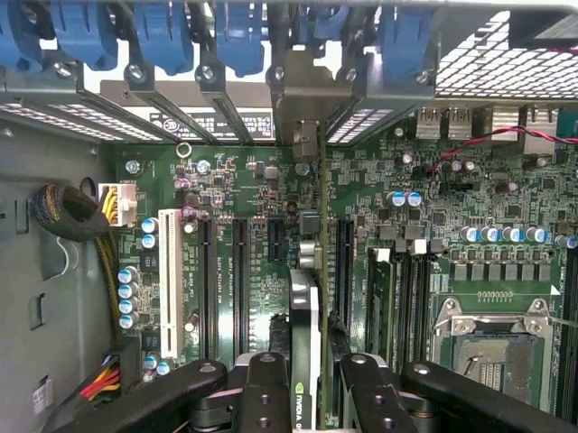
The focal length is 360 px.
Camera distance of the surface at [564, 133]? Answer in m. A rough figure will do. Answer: 0.21 metres
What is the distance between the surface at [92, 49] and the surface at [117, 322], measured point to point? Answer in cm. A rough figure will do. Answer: 17 centimetres
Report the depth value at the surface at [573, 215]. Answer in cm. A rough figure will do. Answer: 22 centimetres
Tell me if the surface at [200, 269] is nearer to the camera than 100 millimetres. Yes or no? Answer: No
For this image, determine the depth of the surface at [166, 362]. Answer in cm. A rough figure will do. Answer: 21 centimetres
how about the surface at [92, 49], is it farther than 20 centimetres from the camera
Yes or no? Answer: No
